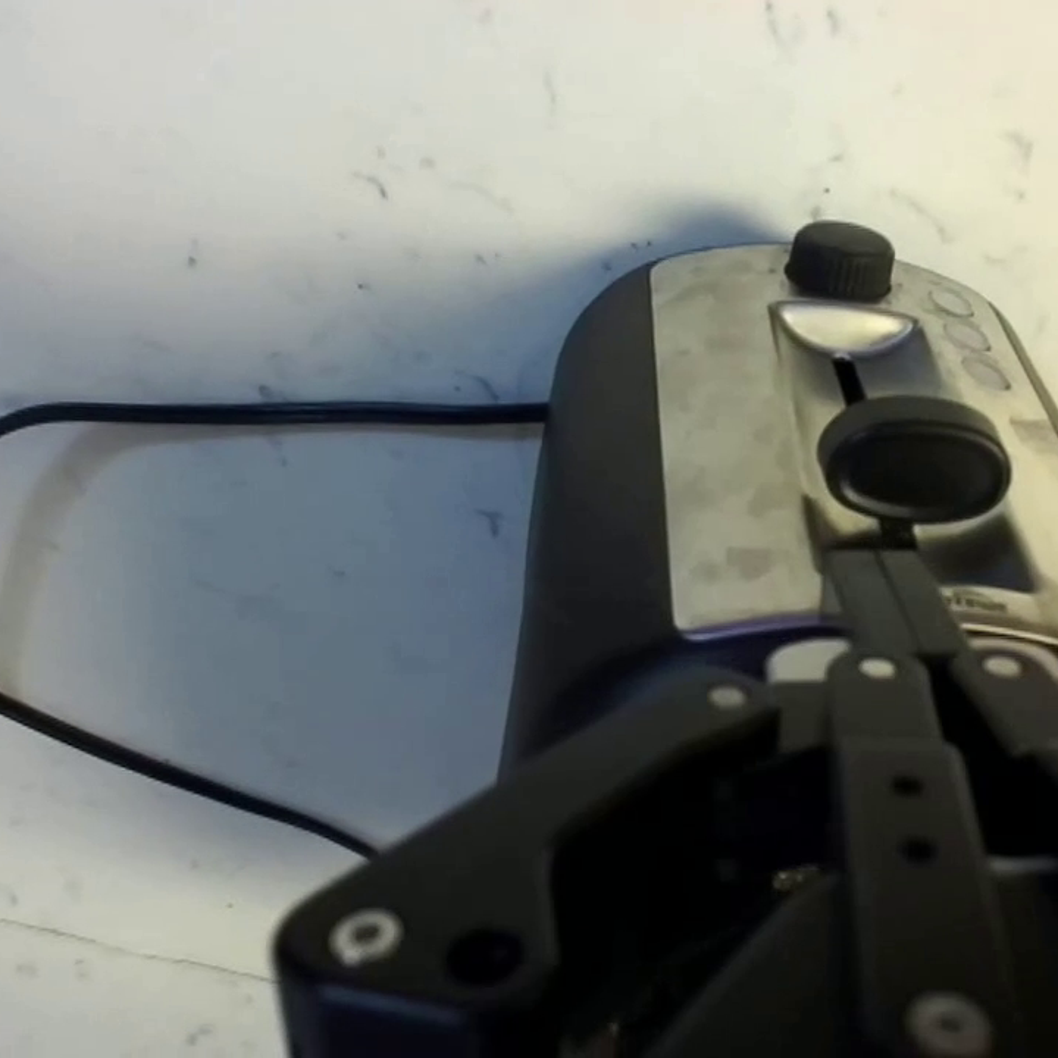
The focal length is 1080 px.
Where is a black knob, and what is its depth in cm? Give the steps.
Position in the image: (842, 252)
Edge pixels: (790, 252), (890, 269)
Apparent size = sqrt((890 - 790)^2 + (269 - 252)^2) = 101 px
True size: about 2.6 cm
Depth = focal length * true size / apparent size = 1080 * 2.6 / 101 = 27.8 cm
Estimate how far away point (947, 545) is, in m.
0.203
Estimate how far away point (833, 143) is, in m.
0.309
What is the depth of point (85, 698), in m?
0.424
